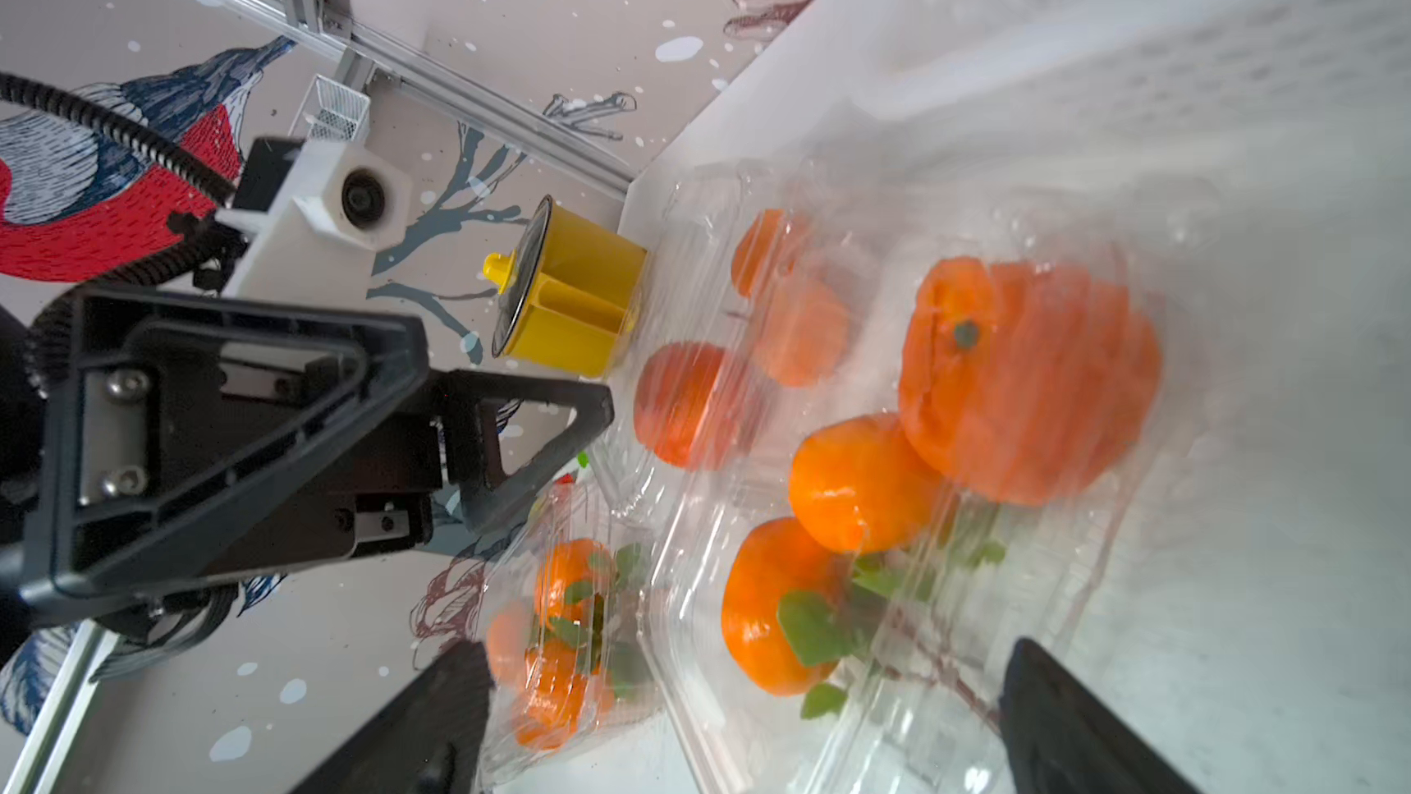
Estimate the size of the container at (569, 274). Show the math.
Physical size ≈ 14.8 cm
Edge pixels: (531, 360), (579, 216)
Size in pixels = √((579 − 531)² + (360 − 216)²) = 152 px
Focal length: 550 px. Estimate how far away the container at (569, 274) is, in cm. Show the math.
Distance = focal length × physical size ÷ size in pixels = 550 × 14.8 ÷ 152 = 53.6 cm
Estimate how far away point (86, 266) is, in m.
0.56
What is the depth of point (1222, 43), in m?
0.19
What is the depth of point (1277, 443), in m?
0.15
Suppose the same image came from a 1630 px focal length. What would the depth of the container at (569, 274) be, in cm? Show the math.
Distance = focal length × physical size ÷ size in pixels = 1630 × 14.8 ÷ 152 = 158.7 cm
